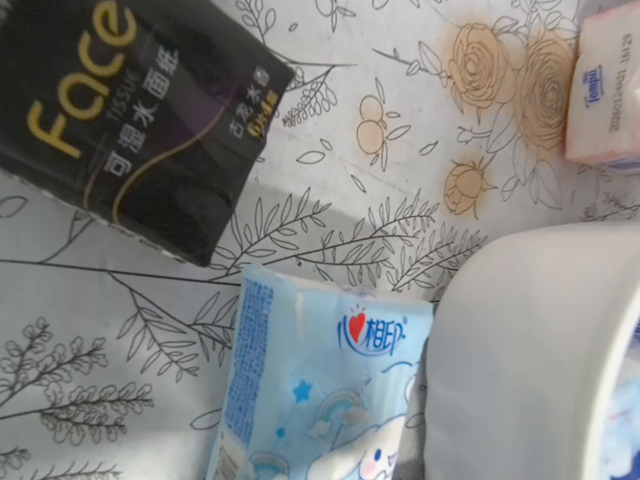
Is the separation between the light blue packet at pixel (x=322, y=422) and the camera under 3 inches?
(A) No
(B) Yes
A
how far away is the point at (x=336, y=70) from the camera in this shot
(A) 4.9 inches
(B) 9.3 inches
(C) 2.6 inches
A
Depth estimate for the point at (x=489, y=411), please.
(A) 9.5 inches
(B) 4.6 inches
B
Calculate the distance from the point at (x=189, y=186) to the light blue packet at pixel (x=322, y=422).
(A) 6.9 inches
(B) 2.3 inches
(C) 3.3 inches
(D) 4.8 inches
B
